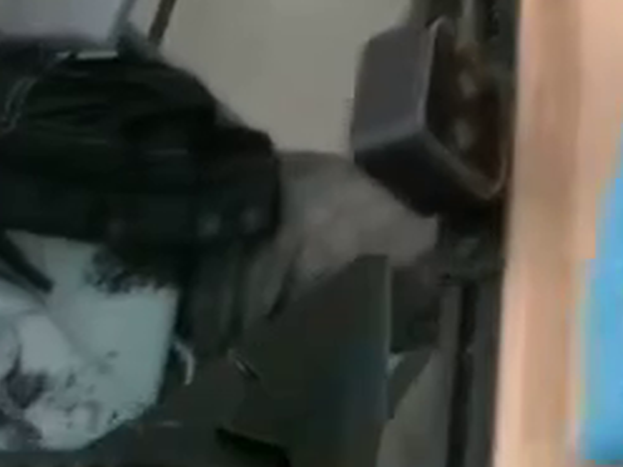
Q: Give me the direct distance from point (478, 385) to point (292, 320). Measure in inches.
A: The distance is about 6.2 inches.
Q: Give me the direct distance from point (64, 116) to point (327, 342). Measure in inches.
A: The distance is about 24.0 inches.
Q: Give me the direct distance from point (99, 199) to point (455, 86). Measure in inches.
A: The distance is about 18.5 inches.
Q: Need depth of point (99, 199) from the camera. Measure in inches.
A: The depth is 25.8 inches.
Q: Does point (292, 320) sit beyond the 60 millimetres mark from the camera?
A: Yes
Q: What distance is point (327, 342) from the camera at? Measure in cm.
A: 8.1 centimetres.
